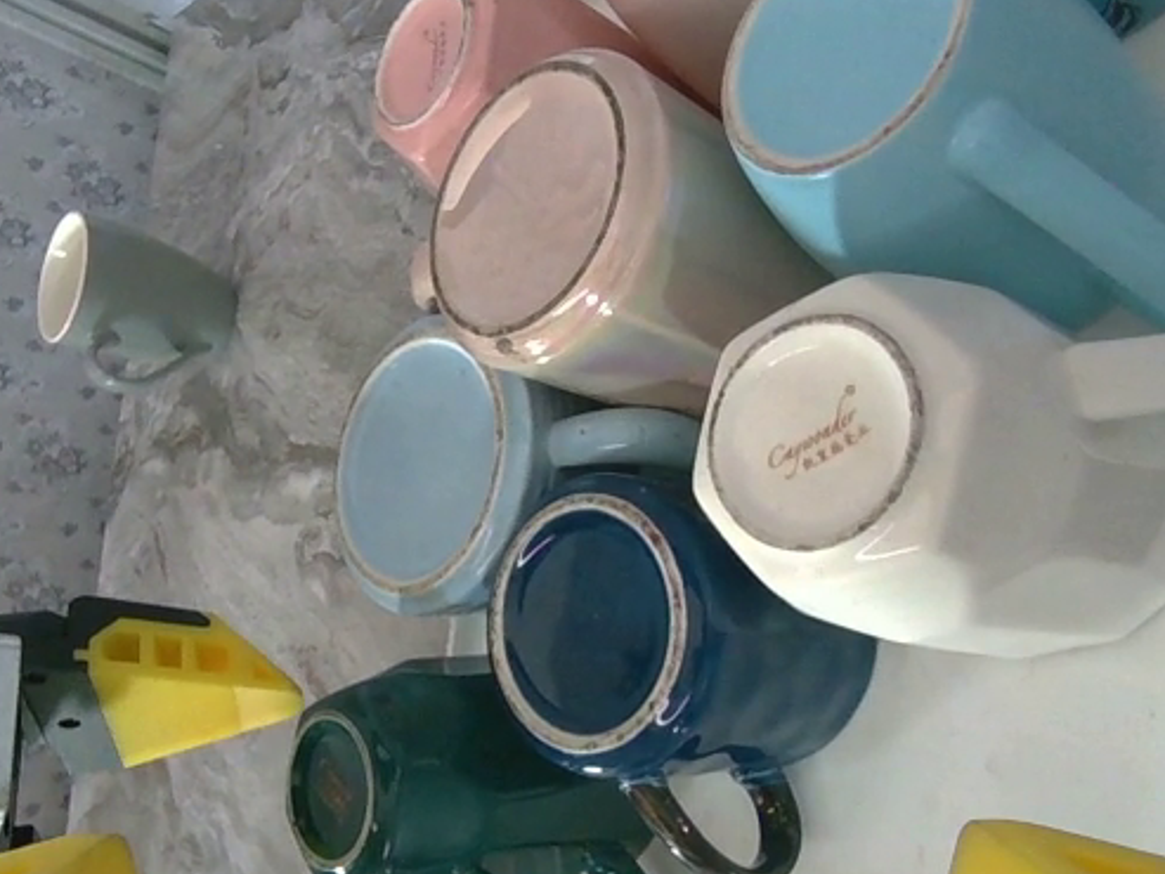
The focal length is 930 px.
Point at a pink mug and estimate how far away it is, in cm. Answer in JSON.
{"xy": [476, 27], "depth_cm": 27.1}
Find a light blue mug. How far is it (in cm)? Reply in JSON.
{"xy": [454, 445], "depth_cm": 29.9}
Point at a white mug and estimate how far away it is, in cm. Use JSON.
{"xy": [948, 475], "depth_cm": 15.8}
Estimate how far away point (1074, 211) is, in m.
0.18
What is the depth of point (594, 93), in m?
0.23
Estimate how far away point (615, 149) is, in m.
0.22
